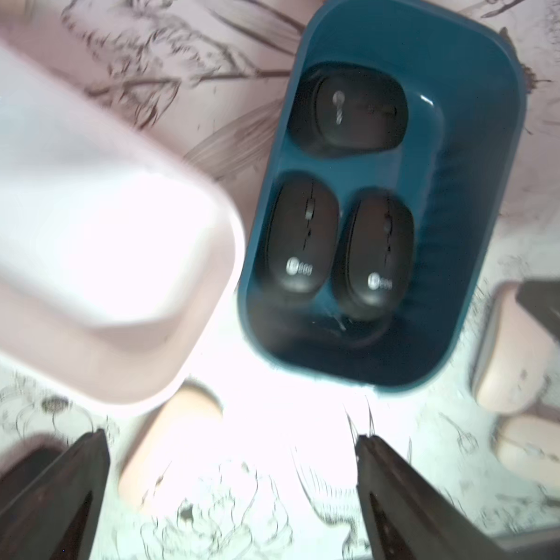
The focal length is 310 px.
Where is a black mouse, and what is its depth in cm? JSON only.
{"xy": [349, 108], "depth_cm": 23.9}
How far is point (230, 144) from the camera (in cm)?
26.6
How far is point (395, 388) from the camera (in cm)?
22.6
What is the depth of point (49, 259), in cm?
26.0
